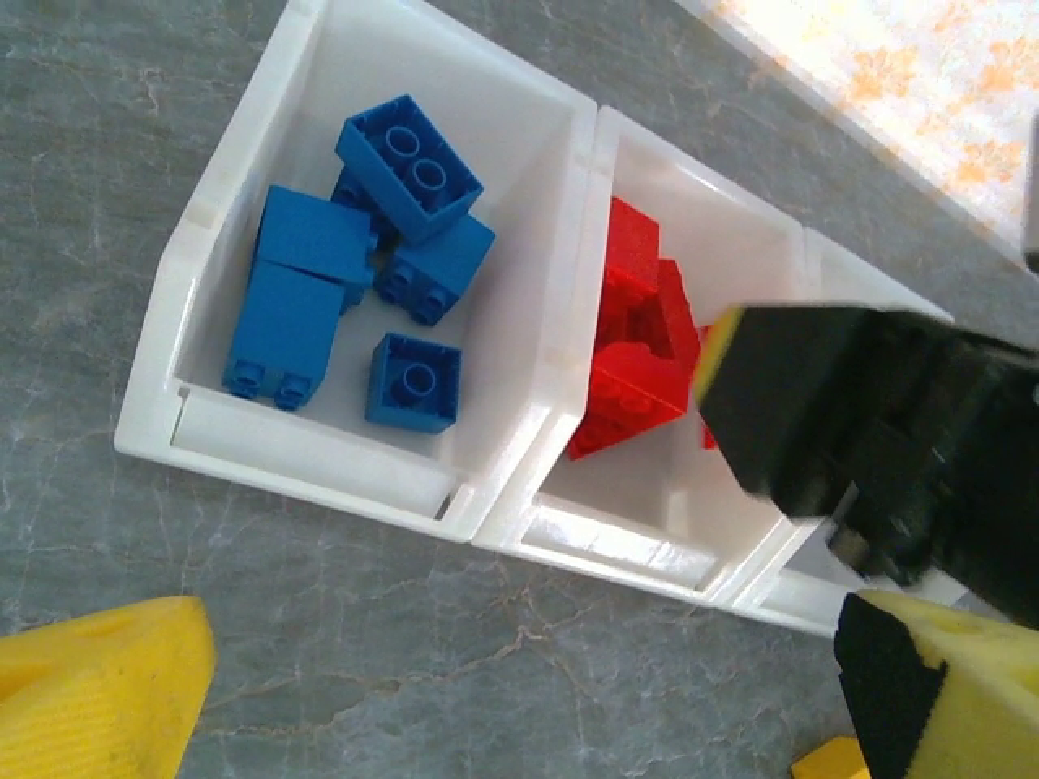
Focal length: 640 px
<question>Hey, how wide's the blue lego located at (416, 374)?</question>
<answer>3.5 centimeters</answer>
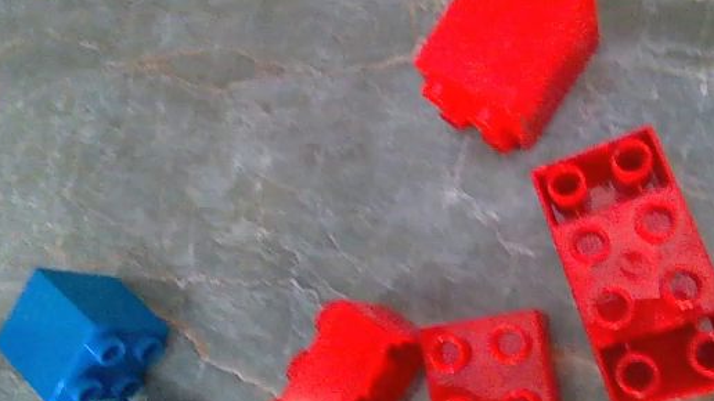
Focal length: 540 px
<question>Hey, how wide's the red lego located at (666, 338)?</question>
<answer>3.1 centimeters</answer>
